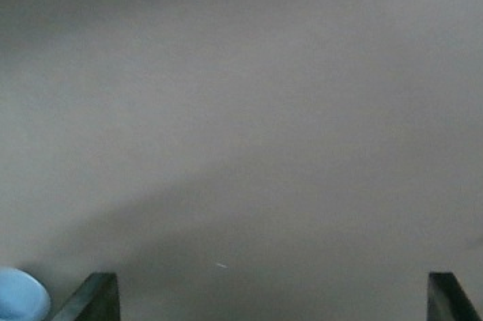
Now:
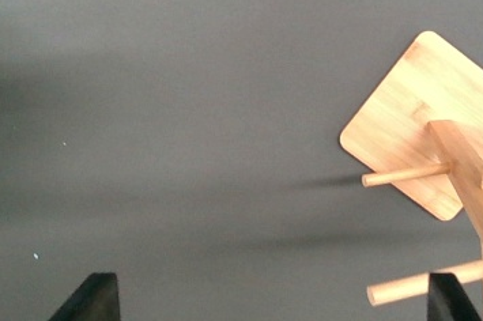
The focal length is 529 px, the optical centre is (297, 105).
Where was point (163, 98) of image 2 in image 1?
[313, 187]
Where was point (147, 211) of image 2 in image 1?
[325, 311]
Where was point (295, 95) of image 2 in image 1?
[452, 145]
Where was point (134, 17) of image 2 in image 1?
[262, 112]
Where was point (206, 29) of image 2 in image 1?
[339, 103]
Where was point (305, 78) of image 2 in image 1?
[457, 124]
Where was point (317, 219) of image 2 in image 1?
out of view
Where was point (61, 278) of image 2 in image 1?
out of view
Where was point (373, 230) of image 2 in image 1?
out of view
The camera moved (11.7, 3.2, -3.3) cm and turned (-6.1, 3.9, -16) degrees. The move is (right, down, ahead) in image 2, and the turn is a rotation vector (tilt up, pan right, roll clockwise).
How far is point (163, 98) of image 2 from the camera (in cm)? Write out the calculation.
Match in image 1: (313, 187)
Lens distortion: small
With the camera's turn undone = (313, 187) rotated by (6.1, -3.9, 16) degrees = (262, 127)
Disparity in x = 262 - 163 = 99 px
Pixels from centre = 262 - 297 = -35 px
Depth = (focal length × move right - pixels from centre × move ahead) / disparity = (529 × 11.7 - (-35) × (-3.3)) / 99 = (6189.3 - 115.5) / 99 = 6073.8 / 99 = 61.4 cm
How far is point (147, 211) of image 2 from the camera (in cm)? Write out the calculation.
Match in image 1: (325, 311)
Lens distortion: small
With the camera's turn undone = (325, 311) rotated by (6.1, -3.9, 16) degrees = (241, 244)
Disparity in x = 241 - 147 = 94 px
Pixels from centre = 241 - 297 = -56 px
Depth = (focal length × move right - pixels from centre × move ahead) / disparity = (529 × 11.7 - (-56) × (-3.3)) / 94 = (6189.3 - 184.8) / 94 = 6004.5 / 94 = 63.9 cm
